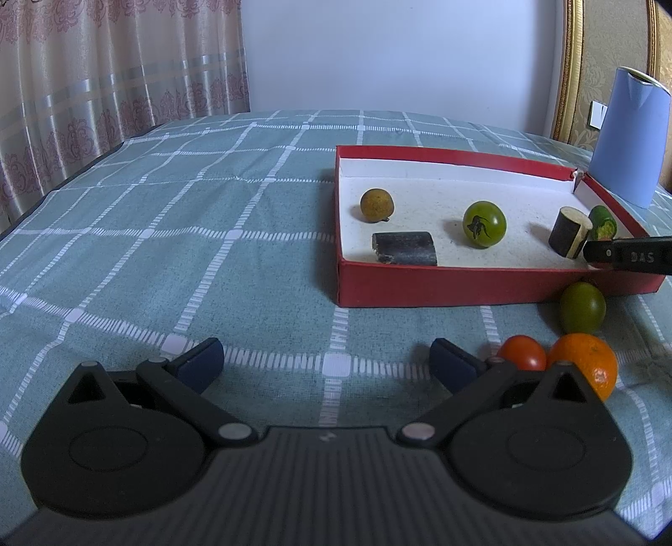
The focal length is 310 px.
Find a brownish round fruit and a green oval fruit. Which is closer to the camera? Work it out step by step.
Brownish round fruit: pixel (376, 203), depth ≈ 23.0 cm
Green oval fruit: pixel (484, 222), depth ≈ 19.9 cm
Depths: 19.9 < 23.0
Closer to the camera: green oval fruit
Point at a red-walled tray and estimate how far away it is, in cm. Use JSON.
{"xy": [432, 185], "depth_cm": 29.6}
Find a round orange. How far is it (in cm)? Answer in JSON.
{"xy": [589, 349], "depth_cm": 10.8}
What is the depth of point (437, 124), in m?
0.532
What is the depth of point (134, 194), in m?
0.304
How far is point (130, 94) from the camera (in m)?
0.716
